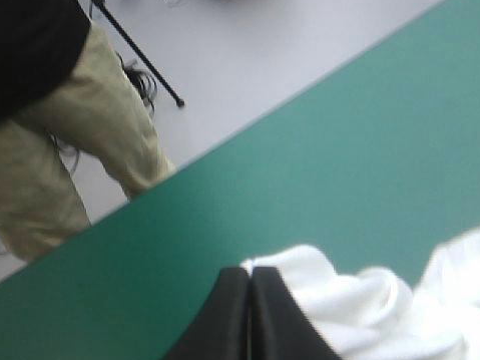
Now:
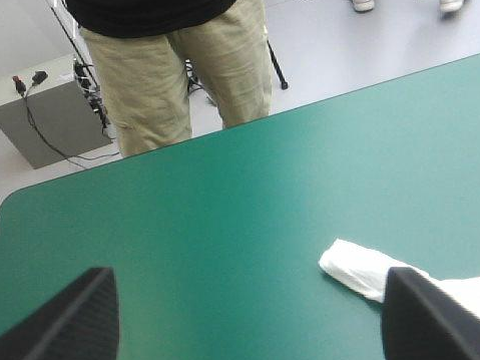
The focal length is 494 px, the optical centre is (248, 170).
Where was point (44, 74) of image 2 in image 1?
out of view
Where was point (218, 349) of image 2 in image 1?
out of view
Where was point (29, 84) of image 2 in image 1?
out of view
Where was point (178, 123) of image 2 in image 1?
[62, 203]
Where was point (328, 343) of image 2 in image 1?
out of view
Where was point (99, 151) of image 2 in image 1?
hidden
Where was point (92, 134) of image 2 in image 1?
out of view
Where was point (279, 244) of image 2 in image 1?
hidden
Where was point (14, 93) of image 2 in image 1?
out of view
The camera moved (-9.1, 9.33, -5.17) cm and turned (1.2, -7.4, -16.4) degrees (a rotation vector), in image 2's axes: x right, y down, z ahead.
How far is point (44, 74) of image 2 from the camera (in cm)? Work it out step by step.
In image 1: out of view, so can't triangulate
Depth by eye ~ 193.9 cm
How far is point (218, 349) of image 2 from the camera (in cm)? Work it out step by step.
In image 1: out of view, so can't triangulate
Depth by eye ~ 51.1 cm
